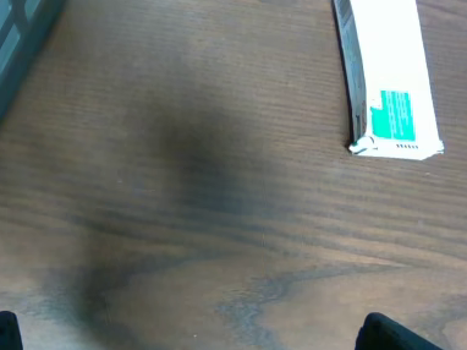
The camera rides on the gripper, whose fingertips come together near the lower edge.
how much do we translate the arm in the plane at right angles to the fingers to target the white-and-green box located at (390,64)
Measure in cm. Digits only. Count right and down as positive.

12.8, -3.7

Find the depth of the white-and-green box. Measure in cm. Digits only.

24.7

